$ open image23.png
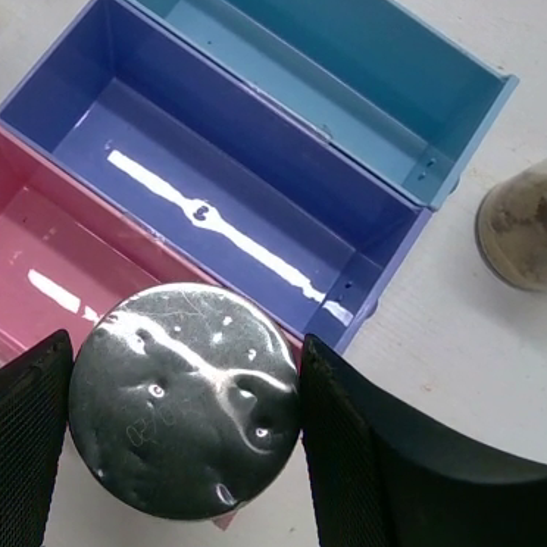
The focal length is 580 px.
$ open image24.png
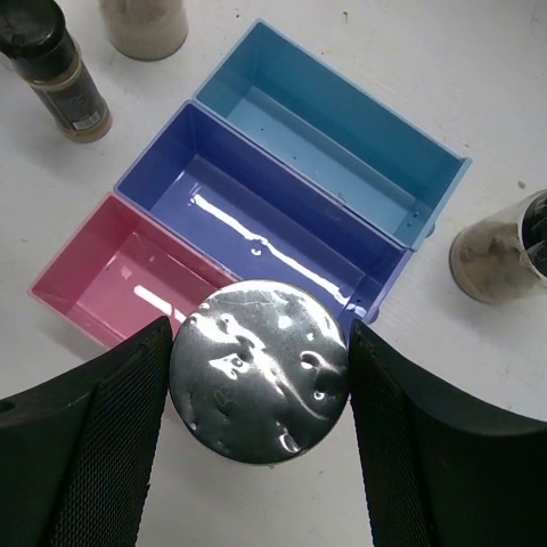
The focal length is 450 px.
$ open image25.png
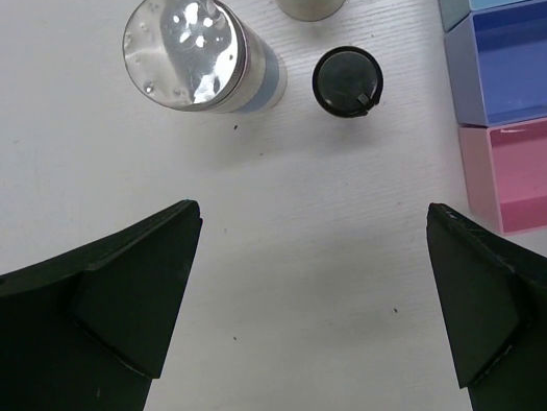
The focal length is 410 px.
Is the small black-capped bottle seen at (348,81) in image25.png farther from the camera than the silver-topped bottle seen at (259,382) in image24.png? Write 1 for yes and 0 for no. 1
